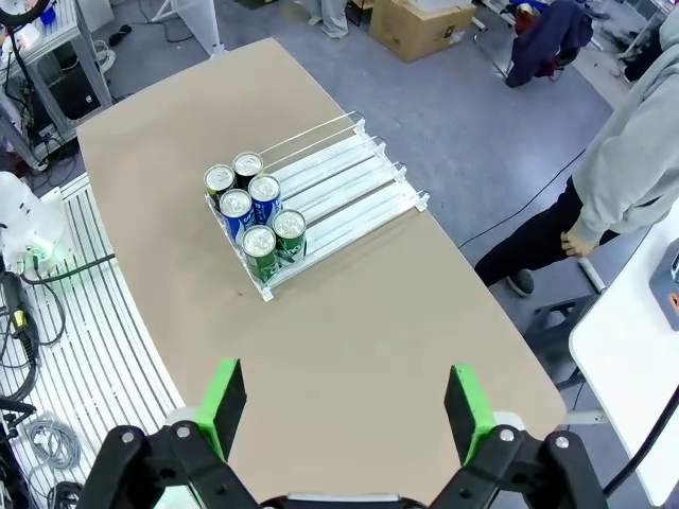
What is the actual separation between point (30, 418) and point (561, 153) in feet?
9.238

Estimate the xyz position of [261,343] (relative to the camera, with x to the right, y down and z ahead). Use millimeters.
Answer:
(-134, 137, 648)

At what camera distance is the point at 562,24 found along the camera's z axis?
1645mm

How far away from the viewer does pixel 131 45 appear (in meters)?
2.063

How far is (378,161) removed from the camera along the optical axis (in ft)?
2.614

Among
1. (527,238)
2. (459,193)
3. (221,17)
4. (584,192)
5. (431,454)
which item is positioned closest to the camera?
(431,454)

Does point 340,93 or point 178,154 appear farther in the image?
point 340,93

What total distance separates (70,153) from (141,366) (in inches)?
65.51

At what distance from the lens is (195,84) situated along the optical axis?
0.846 metres

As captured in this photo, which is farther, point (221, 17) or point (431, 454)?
point (221, 17)

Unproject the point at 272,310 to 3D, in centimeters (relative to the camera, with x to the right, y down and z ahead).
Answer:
(-11.7, 8.2, 67.0)

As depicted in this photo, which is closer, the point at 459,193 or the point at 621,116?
the point at 621,116

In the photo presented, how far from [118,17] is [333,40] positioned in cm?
178.0

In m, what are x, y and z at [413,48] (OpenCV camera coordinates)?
(0.460, -1.323, 2.045)

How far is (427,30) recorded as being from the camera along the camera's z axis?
1.952 metres

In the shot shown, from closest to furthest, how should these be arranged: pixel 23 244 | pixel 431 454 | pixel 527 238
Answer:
pixel 431 454
pixel 23 244
pixel 527 238

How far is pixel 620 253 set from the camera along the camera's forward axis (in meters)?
1.860

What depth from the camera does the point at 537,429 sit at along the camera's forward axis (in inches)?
24.77

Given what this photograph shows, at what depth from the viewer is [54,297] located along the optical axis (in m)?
0.747

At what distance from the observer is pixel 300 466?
22.81 inches

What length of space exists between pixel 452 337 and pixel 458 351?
0.094 ft

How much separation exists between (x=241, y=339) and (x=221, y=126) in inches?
19.00

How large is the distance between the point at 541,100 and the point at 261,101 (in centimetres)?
226.7
